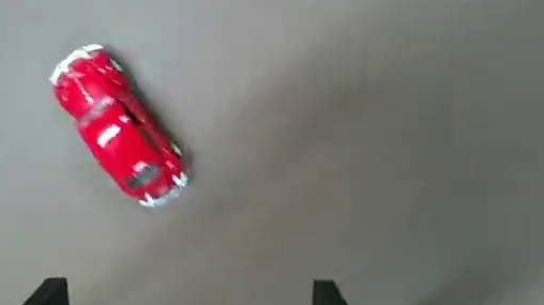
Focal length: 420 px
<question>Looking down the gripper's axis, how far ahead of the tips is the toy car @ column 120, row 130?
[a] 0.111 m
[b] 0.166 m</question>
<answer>a</answer>
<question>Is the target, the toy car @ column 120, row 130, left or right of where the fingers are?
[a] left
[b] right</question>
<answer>a</answer>
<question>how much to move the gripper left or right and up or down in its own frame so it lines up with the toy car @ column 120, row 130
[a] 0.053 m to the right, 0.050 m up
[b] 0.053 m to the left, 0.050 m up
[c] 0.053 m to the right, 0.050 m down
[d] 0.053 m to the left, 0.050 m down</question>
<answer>b</answer>
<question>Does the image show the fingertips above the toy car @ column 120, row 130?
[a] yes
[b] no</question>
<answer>b</answer>
